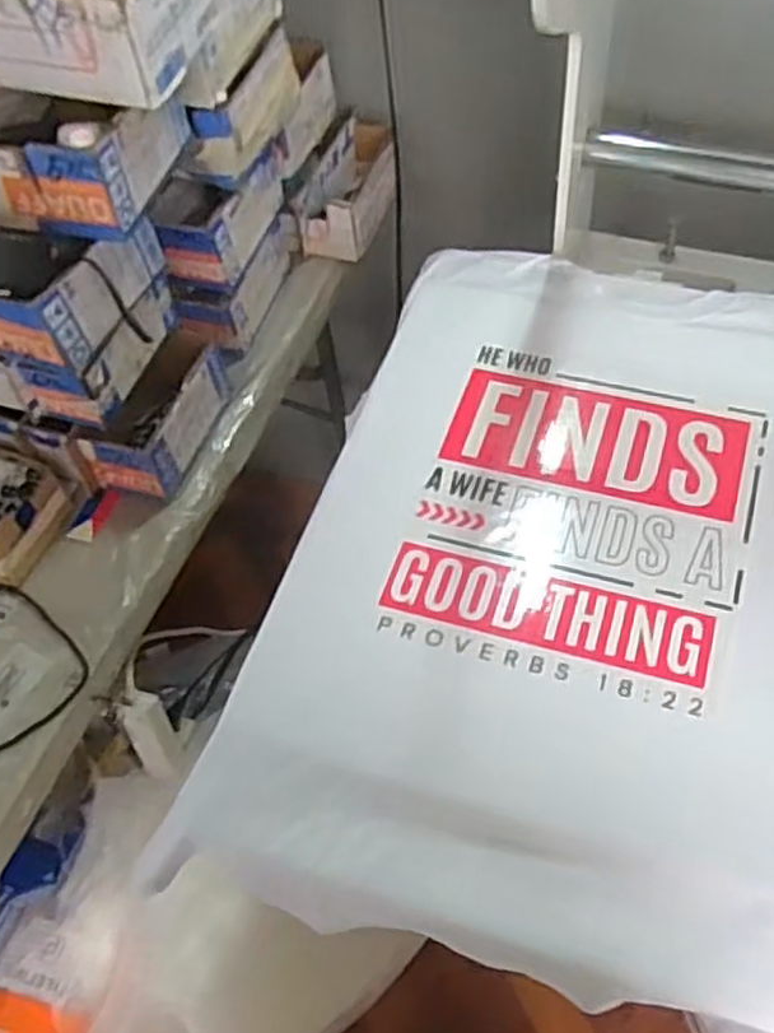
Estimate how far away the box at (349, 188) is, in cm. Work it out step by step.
Opposite edges: (385, 125), (315, 257)
Real span ≈ 18.0 cm
Apparent span = √((385 - 315)² + (257 - 125)²) = 149 px
Focal length ≈ 840 px
Depth = focal length · real span / apparent span = 840 · 18.0 / 149 = 101.5 cm
